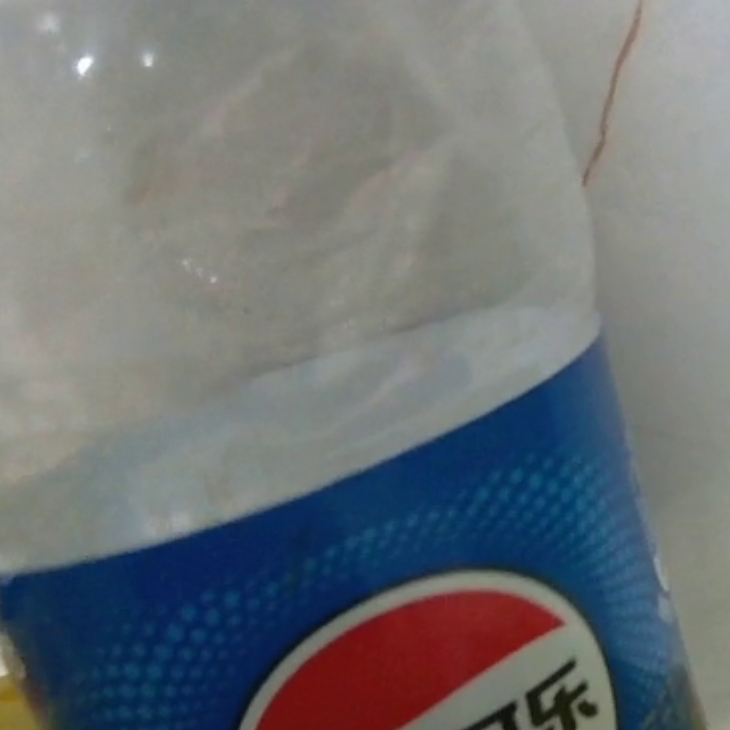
Need to align with the glossy blue wrap label at [410, 672]: what's my horizontal and vertical correction in millimeters? A rough figure will do. About 4 millimetres to the left and 29 millimetres up.
